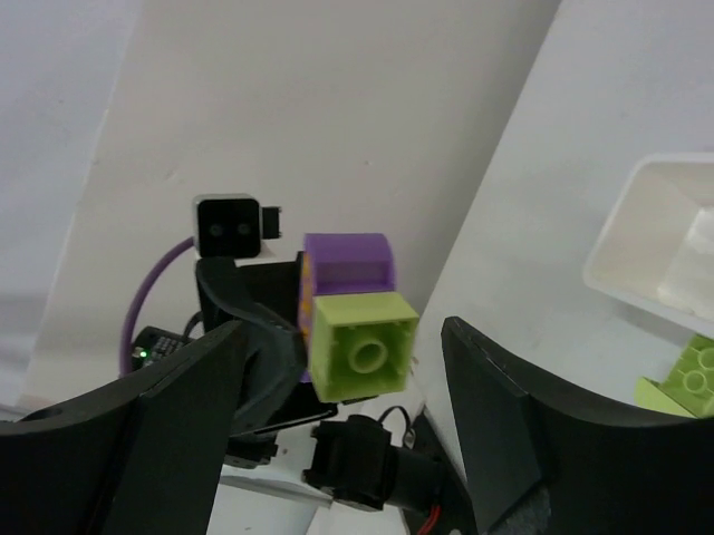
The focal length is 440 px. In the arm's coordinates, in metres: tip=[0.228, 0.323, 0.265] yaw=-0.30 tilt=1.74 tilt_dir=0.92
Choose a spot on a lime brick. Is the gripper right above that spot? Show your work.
Lime brick: at (686, 380)
Spot straight below the gripper: (343, 327)
Gap right in the picture: about 0.001 m
Gap up in the picture: about 0.077 m (measured parallel to the ground, though from here the point appears below the landing spot)
Picture right, in the arm's axes = (cos(yaw), sin(yaw)) = (cos(-0.30), sin(-0.30)) = (0.955, -0.296)
Picture up, in the arm's axes = (-sin(yaw), cos(yaw)) = (0.296, 0.955)
Move = gap right * picture right + gap up * picture up = 0.001 * (0.955, -0.296) + 0.077 * (0.296, 0.955) = (0.024, 0.073) m
Target = tip + move = (0.228, 0.323) + (0.024, 0.073) = (0.252, 0.396) m
Length of the move = sqrt(0.024^2 + 0.073^2) = 0.077 m
Lined up (within 0.02 m)? 0.077 >= 0.02, so no
